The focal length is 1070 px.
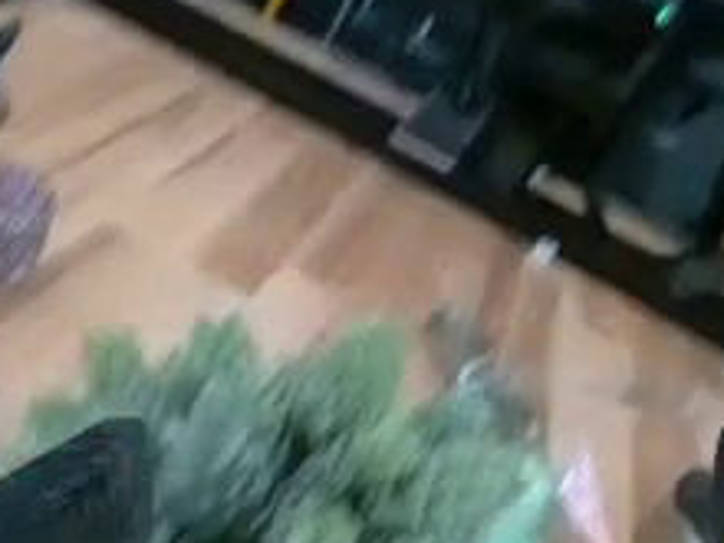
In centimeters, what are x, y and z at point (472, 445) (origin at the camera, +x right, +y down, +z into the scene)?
(2.4, 3.9, 23.8)

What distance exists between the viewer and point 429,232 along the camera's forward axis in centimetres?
72.7

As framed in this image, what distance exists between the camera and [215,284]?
0.540 m

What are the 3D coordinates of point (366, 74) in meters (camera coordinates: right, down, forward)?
(0.002, -0.160, 0.871)

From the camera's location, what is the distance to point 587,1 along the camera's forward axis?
2.257 ft

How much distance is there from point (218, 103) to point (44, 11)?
0.145 metres

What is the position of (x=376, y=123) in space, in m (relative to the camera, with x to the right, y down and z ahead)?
(0.010, -0.113, 0.819)

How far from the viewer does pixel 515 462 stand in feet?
0.790

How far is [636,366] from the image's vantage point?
2.239 feet

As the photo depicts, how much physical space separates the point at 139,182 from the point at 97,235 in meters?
0.075

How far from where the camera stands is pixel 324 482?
0.221 meters

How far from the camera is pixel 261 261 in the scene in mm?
584

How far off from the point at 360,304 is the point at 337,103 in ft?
0.883

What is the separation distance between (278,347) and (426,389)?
78mm

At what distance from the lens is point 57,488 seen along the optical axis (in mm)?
86

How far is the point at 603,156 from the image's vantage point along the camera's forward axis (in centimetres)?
79.6

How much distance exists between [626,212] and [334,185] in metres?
0.254
